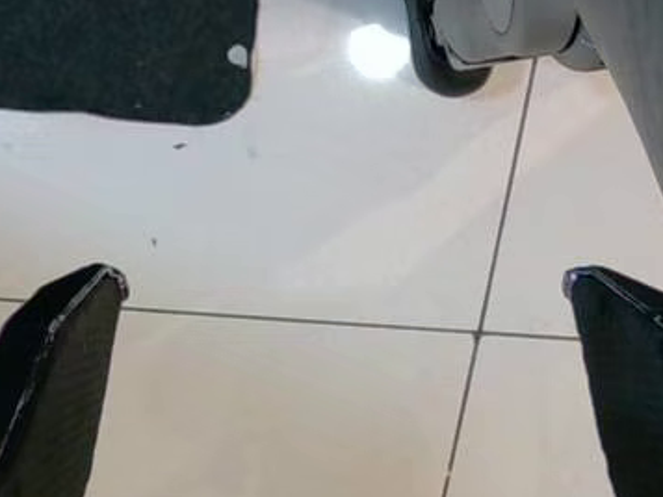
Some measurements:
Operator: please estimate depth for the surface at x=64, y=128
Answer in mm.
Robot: approx. 588 millimeters
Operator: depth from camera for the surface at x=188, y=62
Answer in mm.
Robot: approx. 571 millimeters
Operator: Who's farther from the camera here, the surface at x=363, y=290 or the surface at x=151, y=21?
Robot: the surface at x=363, y=290
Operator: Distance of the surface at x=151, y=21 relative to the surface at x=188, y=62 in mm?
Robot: approx. 41 millimeters
